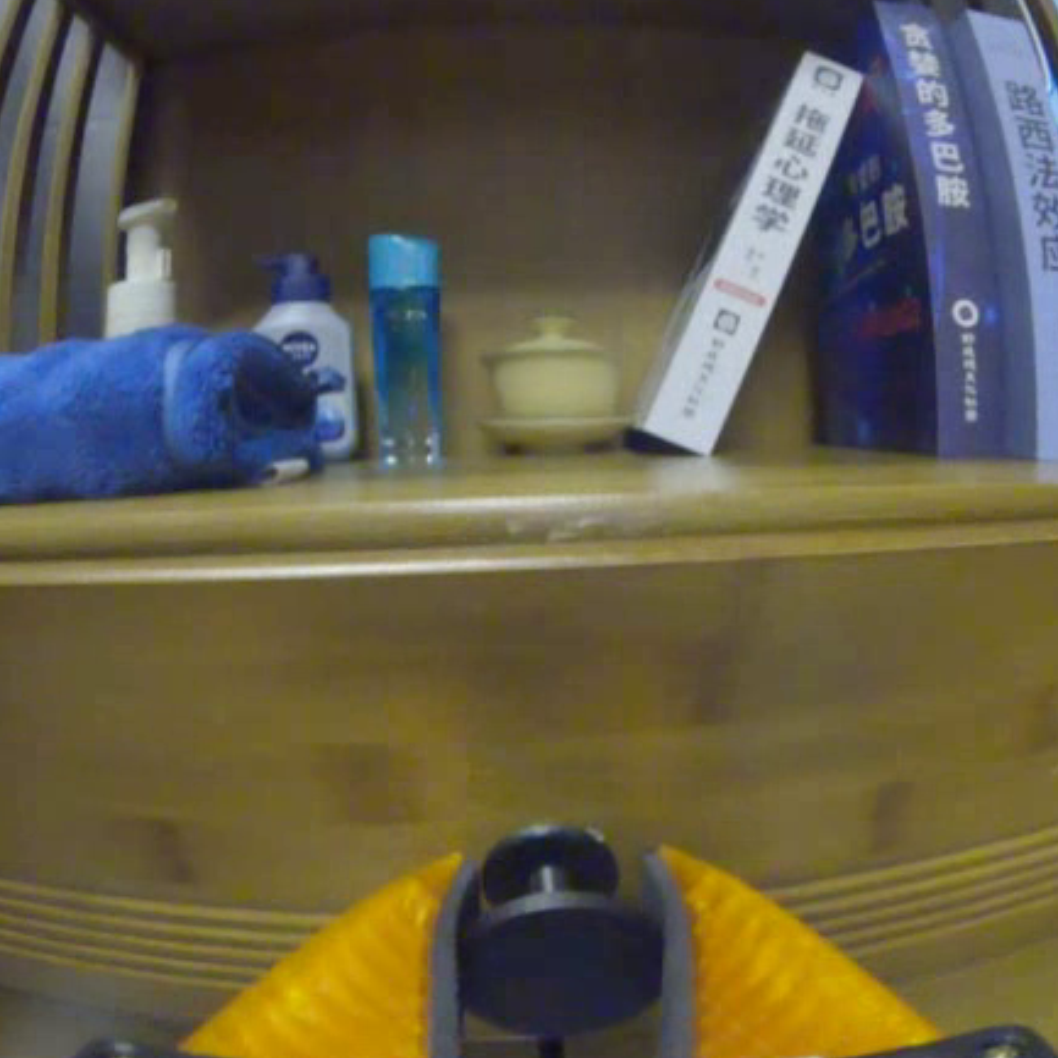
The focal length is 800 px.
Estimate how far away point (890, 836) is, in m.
0.16
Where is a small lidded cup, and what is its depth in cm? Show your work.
Pixel: (553, 382)
Edges: (489, 384), (619, 384)
Size in the image = 619 − 489 = 130 px
Real size ≈ 6.7 cm
Depth = focal length × real size ÷ size in the image = 800 × 6.7 ÷ 130 = 41.2 cm
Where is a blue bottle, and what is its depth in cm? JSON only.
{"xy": [406, 343], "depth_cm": 40.6}
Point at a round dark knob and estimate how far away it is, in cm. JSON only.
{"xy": [553, 932], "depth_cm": 11.6}
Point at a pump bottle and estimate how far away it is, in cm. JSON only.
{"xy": [145, 272], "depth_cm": 38.2}
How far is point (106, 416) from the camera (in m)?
0.20
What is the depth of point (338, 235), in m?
0.47
